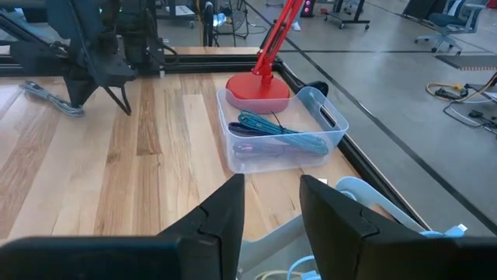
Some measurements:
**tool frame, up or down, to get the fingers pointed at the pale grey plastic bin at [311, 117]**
Down

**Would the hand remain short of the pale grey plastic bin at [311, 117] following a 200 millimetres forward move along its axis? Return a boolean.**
True

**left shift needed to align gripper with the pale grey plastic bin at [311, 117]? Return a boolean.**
False

